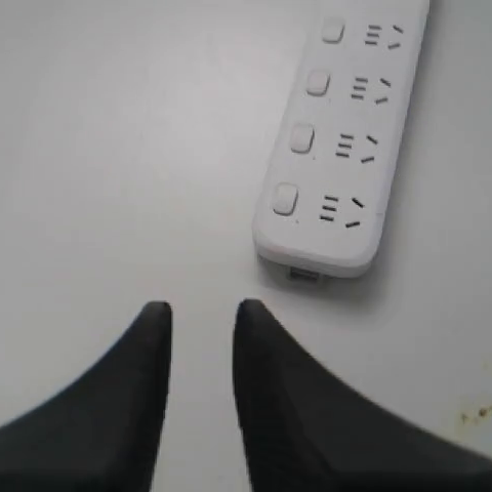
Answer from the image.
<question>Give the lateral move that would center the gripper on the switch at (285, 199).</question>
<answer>4.8 cm to the right.</answer>
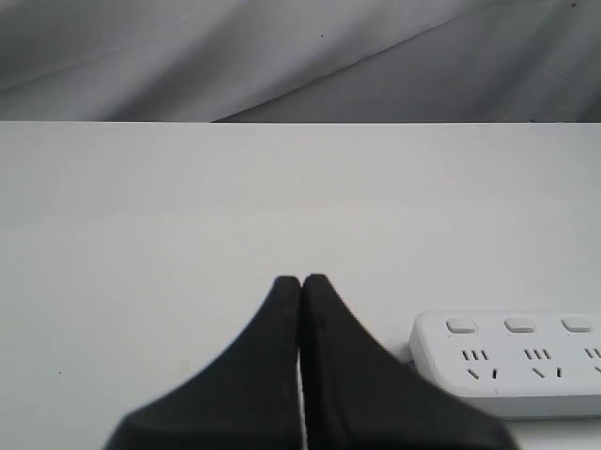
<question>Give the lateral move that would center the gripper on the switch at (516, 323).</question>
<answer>15.1 cm to the right.</answer>
